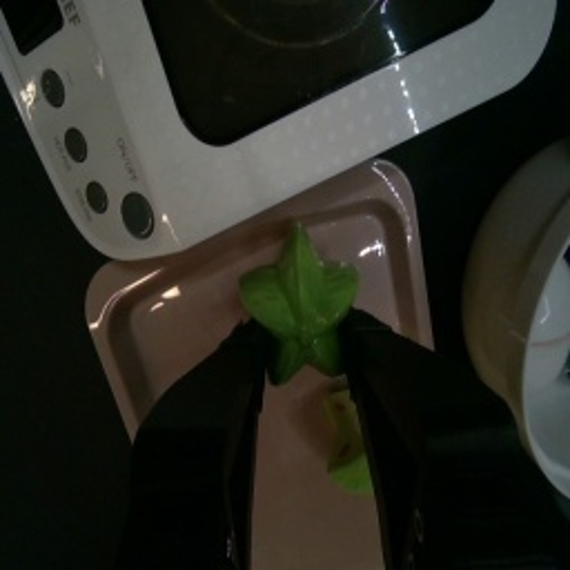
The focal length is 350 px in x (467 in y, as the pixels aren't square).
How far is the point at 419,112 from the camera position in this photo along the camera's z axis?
0.117 m

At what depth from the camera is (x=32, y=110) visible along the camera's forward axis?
111 mm

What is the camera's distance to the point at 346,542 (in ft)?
0.617

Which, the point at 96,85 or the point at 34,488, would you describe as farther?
the point at 34,488

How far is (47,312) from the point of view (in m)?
0.148

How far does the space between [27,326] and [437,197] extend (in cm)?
17.9

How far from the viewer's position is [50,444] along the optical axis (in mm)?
161

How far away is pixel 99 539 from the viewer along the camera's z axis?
174mm

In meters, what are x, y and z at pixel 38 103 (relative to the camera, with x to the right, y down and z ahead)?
(-0.079, -0.043, 0.110)

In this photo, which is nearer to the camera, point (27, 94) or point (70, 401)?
point (27, 94)

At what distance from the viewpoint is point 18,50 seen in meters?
0.107

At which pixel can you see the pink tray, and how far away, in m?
(168, 357), 0.154 m

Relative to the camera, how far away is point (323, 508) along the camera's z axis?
7.16 inches

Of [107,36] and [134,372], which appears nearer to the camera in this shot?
[107,36]

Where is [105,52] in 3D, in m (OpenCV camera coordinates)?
(-0.055, -0.053, 0.105)

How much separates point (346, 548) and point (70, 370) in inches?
6.11

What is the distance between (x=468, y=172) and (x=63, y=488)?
0.704ft

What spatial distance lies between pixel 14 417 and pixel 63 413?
2.1 cm
